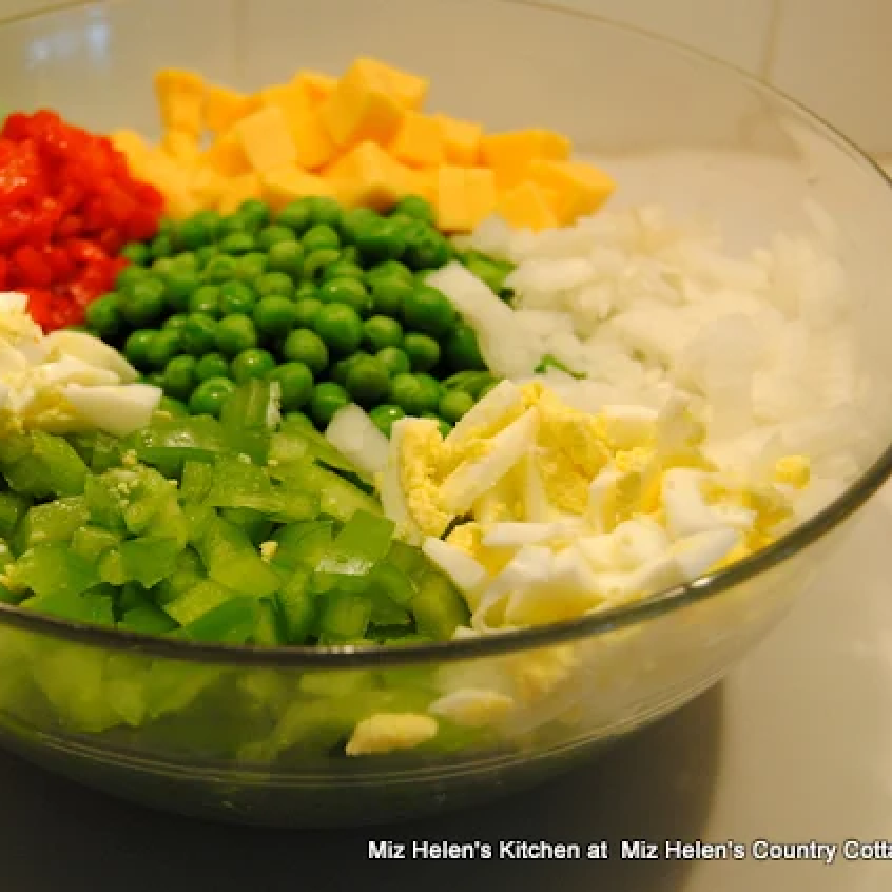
1. The spot at pixel (184, 656) and the yellow cheese cube at (519, 152): which one is nearer to the camera?
The spot at pixel (184, 656)
2. Say which is more distant from the camera: the spot at pixel (842, 30) or the chopped red pimento at (7, 222).
The spot at pixel (842, 30)
3. What's the depth of the pile of green peas at (298, 311) in this frame?
About 38.5 centimeters
